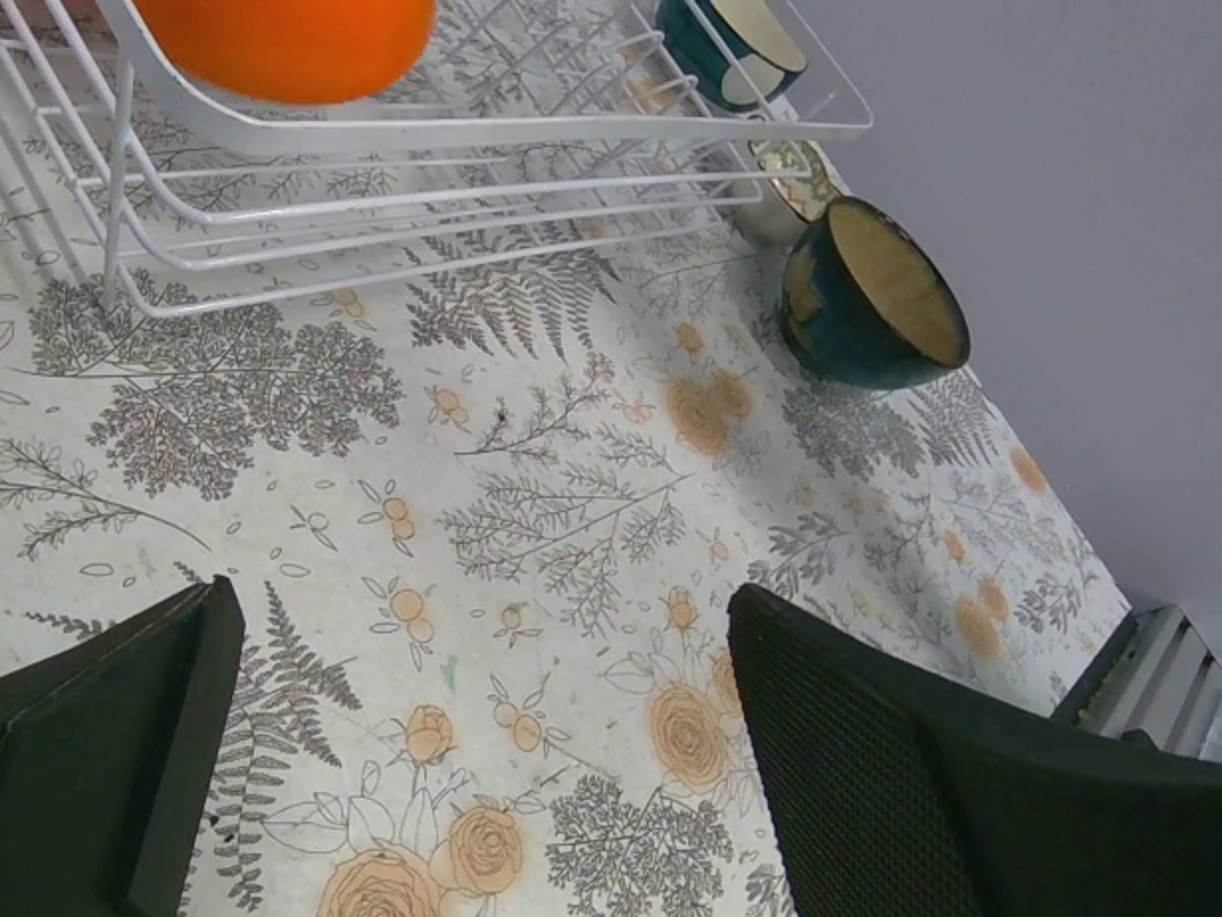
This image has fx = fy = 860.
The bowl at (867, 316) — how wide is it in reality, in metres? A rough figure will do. 0.11 m
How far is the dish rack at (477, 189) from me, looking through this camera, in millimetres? 423 mm
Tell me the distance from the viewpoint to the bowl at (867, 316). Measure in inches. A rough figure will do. 18 in
